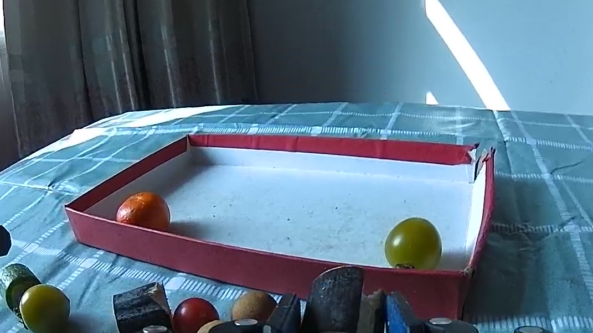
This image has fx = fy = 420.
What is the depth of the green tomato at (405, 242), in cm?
25.5
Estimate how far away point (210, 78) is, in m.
1.261
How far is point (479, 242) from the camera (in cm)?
22.6
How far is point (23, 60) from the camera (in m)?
0.724
